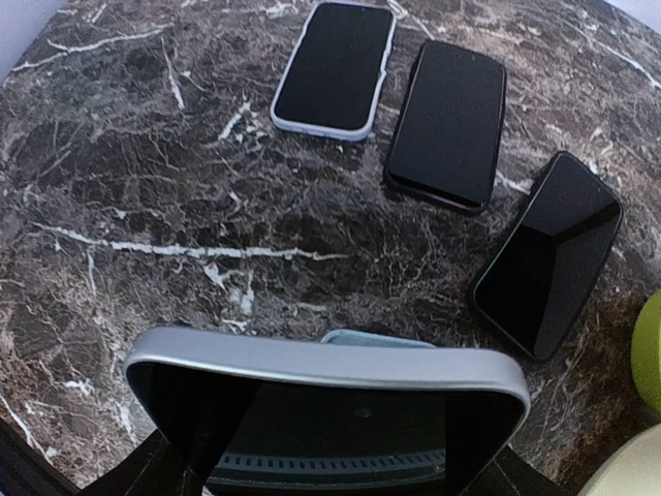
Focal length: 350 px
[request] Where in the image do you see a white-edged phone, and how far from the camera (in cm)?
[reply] (336, 67), 25.1 centimetres
